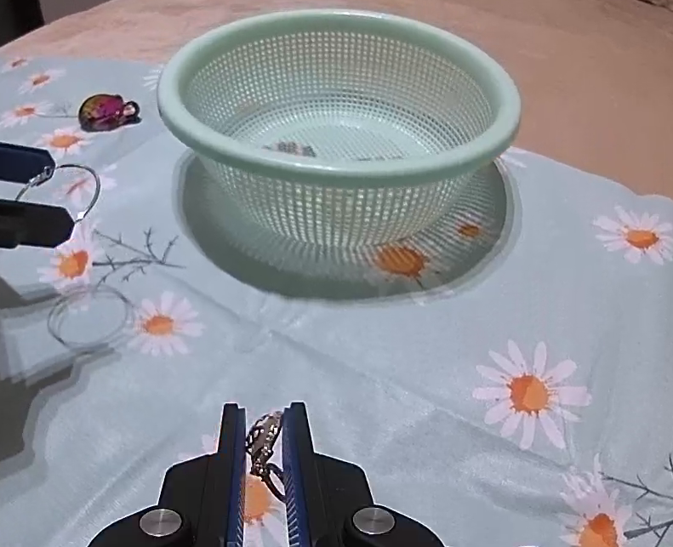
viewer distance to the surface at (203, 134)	22.8 centimeters
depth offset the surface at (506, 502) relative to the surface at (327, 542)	10.7 centimeters
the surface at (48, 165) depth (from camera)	21.2 centimeters
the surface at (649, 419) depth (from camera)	20.3 centimeters
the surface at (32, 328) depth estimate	23.6 centimeters
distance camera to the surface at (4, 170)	20.0 centimeters
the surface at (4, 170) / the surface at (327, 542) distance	21.3 centimeters
